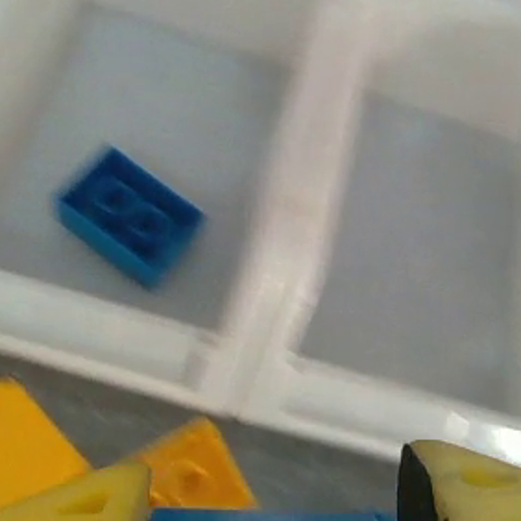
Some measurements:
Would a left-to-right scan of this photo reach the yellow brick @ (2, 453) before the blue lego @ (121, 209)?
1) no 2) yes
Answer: 2
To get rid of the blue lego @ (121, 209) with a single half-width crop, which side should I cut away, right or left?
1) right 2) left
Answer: 2
